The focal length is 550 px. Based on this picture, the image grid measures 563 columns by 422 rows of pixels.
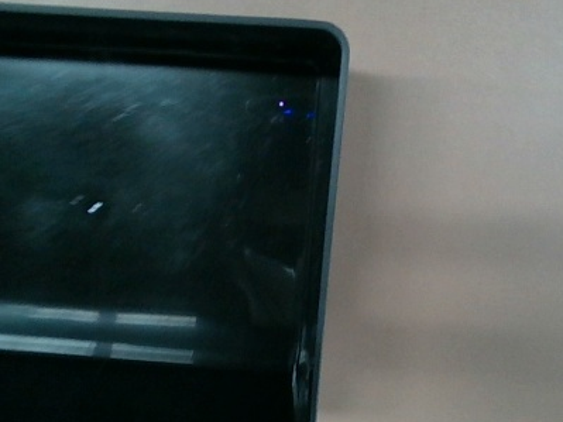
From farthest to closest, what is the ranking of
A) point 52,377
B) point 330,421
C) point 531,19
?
point 330,421, point 52,377, point 531,19

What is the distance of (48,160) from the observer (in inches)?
15.04

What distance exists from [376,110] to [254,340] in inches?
7.37

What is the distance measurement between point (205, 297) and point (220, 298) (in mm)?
11

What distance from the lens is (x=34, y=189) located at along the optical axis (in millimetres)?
387

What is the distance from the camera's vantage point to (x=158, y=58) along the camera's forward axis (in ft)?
1.204

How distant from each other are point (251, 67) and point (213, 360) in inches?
8.44

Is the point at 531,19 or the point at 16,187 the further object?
the point at 16,187

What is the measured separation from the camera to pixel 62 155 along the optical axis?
0.381 metres

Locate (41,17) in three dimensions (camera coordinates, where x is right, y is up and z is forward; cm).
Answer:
(-12.7, 10.2, 29.5)

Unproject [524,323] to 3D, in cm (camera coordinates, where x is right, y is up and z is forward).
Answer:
(17.9, -8.3, 39.5)

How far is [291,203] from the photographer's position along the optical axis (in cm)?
38.3

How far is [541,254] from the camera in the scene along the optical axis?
38.5cm

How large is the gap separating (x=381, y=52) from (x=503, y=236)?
0.153m

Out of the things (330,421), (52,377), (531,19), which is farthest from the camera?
(330,421)

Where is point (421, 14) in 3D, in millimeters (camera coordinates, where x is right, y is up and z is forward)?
(90, 125, 358)

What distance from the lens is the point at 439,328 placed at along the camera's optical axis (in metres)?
0.397

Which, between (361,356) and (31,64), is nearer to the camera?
(31,64)

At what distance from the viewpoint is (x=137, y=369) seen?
398 mm

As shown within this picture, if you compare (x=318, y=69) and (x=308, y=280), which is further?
(x=308, y=280)

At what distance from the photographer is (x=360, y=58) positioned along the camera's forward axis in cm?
36.4

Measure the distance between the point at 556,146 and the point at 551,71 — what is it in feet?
0.162
